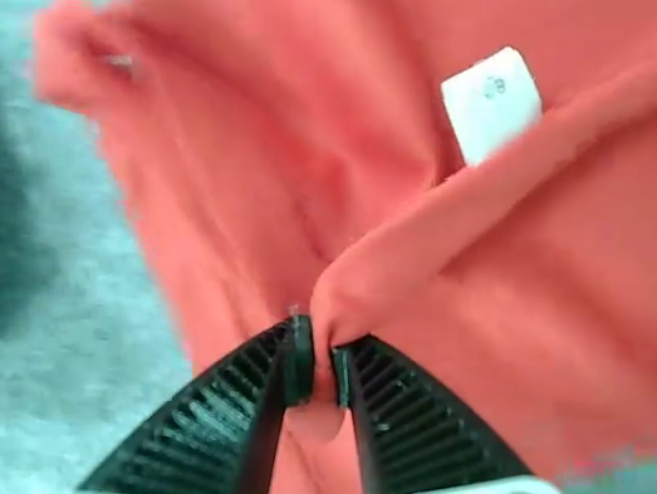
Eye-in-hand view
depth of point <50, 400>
~16.8 cm
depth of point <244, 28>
~13.0 cm
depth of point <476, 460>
~8.4 cm
